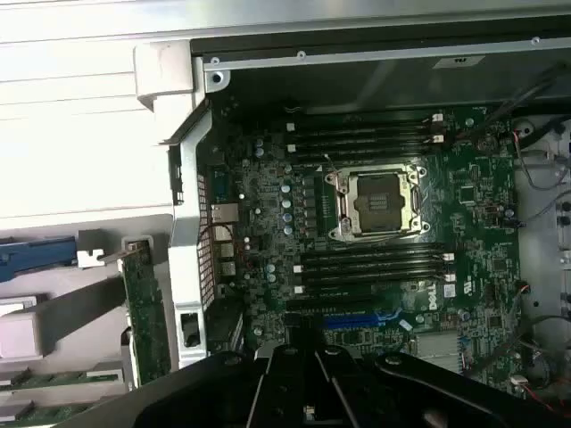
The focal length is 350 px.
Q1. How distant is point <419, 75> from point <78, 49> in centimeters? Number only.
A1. 34.1

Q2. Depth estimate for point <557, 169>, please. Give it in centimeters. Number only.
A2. 37.1

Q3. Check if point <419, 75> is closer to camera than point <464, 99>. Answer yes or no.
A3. Yes.

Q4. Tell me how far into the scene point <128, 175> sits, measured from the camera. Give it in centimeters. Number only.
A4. 36.7

